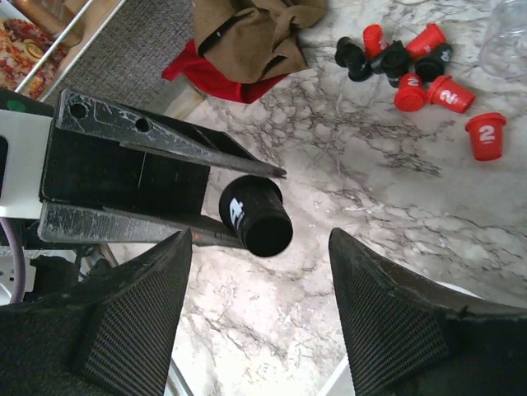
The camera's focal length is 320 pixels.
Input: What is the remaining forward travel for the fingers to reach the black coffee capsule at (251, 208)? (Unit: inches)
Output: 0.6 in.
